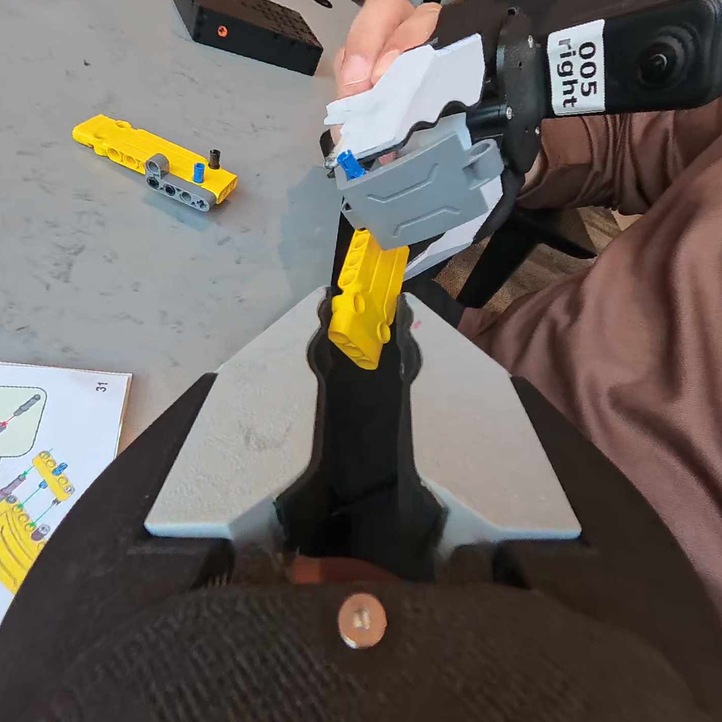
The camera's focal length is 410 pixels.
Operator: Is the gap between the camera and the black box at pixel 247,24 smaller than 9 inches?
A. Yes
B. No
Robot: B. No
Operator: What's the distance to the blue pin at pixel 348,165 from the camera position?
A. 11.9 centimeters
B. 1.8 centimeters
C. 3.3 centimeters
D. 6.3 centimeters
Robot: A. 11.9 centimeters
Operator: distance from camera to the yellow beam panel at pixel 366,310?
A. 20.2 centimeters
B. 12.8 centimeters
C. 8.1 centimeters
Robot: B. 12.8 centimeters
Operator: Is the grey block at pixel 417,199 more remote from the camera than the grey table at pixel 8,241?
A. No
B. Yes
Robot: A. No
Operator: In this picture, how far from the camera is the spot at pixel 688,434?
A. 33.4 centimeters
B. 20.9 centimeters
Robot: B. 20.9 centimeters
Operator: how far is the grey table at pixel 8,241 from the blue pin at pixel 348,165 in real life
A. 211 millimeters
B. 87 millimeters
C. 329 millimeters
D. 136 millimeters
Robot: D. 136 millimeters
